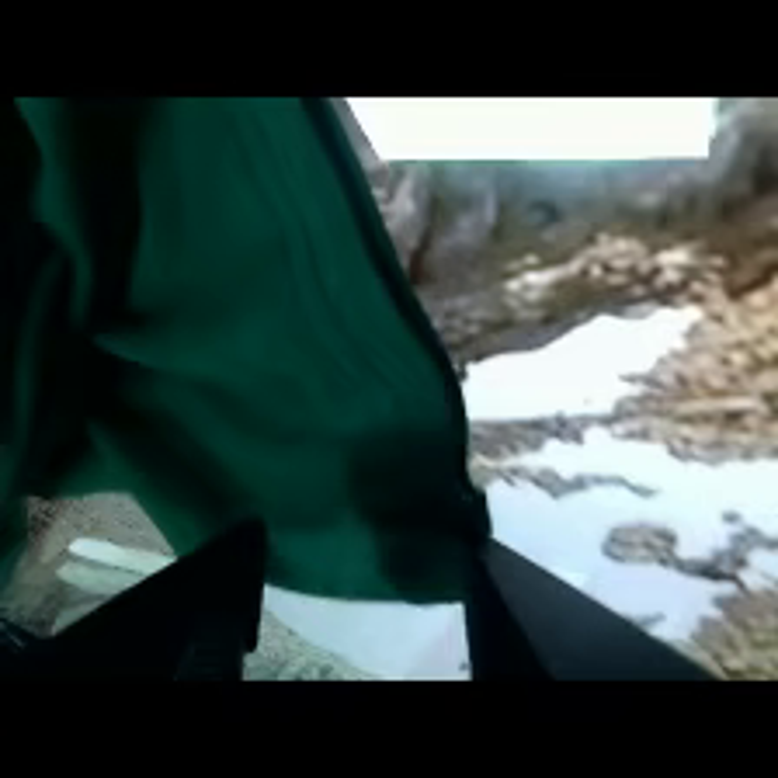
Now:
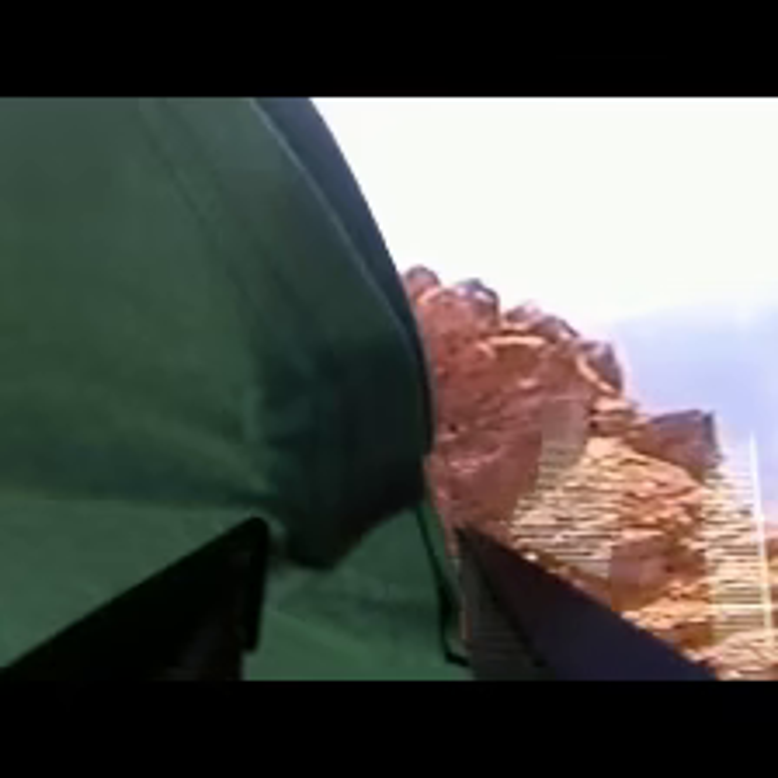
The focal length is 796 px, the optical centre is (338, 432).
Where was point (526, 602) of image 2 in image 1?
on the gripper
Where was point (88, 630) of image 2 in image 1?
on the gripper
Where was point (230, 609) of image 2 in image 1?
on the gripper
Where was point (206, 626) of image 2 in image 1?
on the gripper
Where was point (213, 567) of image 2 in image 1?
on the gripper
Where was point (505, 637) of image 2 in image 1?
on the gripper
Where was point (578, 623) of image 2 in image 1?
on the gripper
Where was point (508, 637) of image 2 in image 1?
on the gripper
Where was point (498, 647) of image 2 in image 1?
on the gripper
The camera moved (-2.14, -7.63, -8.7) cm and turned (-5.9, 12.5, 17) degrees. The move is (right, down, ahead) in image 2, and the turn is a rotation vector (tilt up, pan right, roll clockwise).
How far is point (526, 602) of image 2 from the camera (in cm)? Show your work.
In image 1: it moves with the camera, so can't triangulate
Depth ≈ 14.8 cm
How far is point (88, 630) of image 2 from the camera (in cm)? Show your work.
In image 1: it moves with the camera, so can't triangulate
Depth ≈ 13.3 cm
